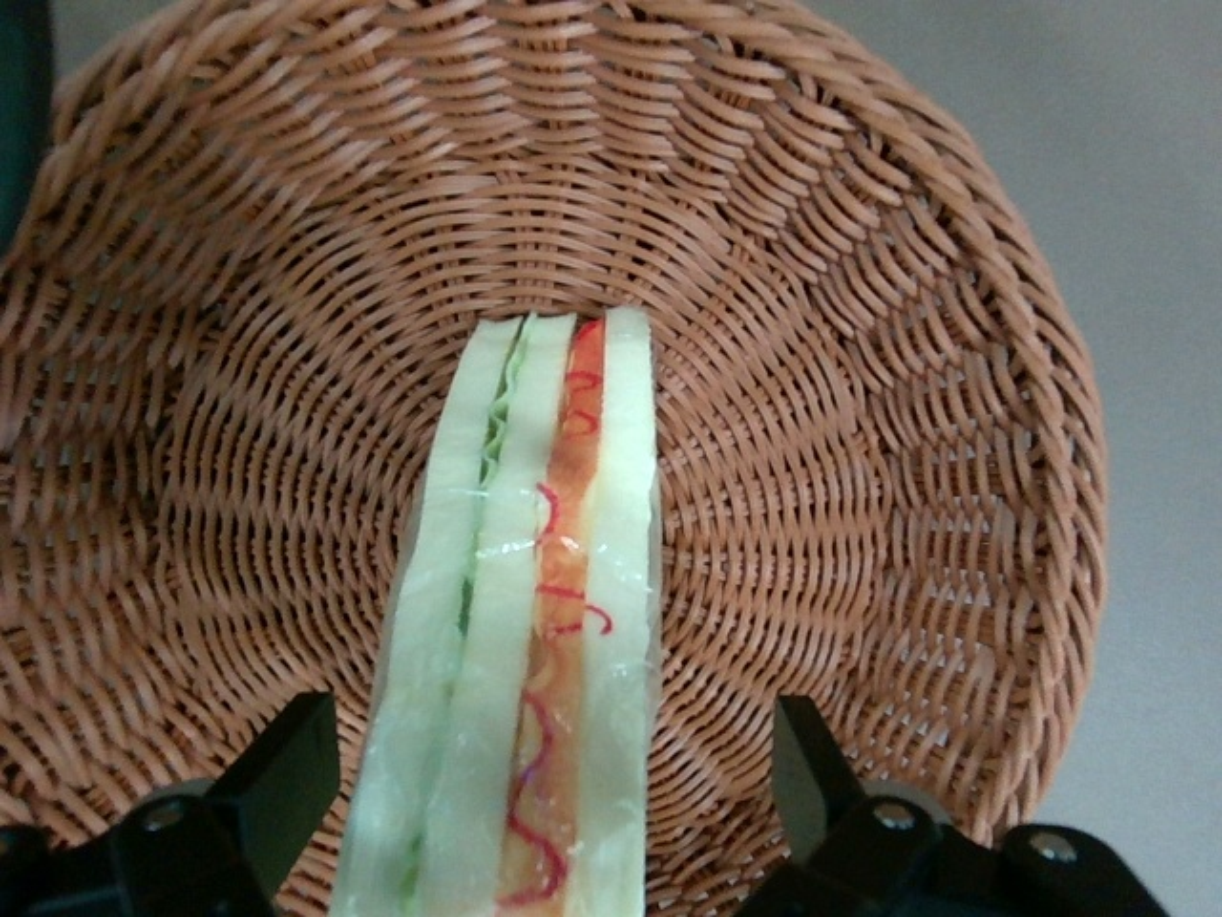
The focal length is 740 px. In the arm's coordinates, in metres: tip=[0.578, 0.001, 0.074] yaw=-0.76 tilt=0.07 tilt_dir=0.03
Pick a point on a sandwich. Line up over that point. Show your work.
Sandwich: pixel (526, 631)
Spot straight below the gripper: (561, 705)
Gap right in the picture ≈ -0.006 m
Gap up in the picture ≈ 0.025 m
Picture right, in the arm's axes = (cos(yaw), sin(yaw)) = (cos(-0.76), sin(-0.76)) = (0.725, -0.689)
Picture up, in the arm's axes = (-sin(yaw), cos(yaw)) = (0.689, 0.725)
Move = gap right × picture right + gap up × picture up = -0.006 × (0.725, -0.689) + 0.025 × (0.689, 0.725) = (0.013, 0.022) m
Goal = tip + move = (0.578, 0.001) + (0.013, 0.022) = (0.591, 0.023) m
Length of the move = √(0.013² + 0.022²) = 0.026 m
Lined up before moving (within 0.02 m)? 0.026 ≥ 0.02, so no
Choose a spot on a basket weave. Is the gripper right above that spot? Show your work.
Basket weave: pixel (860, 383)
Spot straight below the gripper: (561, 705)
Gap right in the picture ≈ 0.087 m
Gap up in the picture ≈ 0.071 m
Picture right, in the arm's axes = (cos(yaw), sin(yaw)) = (cos(-0.76), sin(-0.76)) = (0.725, -0.689)
Picture up, in the arm's axes = (-sin(yaw), cos(yaw)) = (0.689, 0.725)
Move = gap right × picture right + gap up × picture up = 0.087 × (0.725, -0.689) + 0.071 × (0.689, 0.725) = (0.112, -0.008) m
Goal = tip + move = (0.578, 0.001) + (0.112, -0.008) = (0.690, -0.007) m
Length of the move = √(0.112² + (-0.008)²) = 0.112 m
Lined up (within 0.02 m)? 0.112 ≥ 0.02, so no
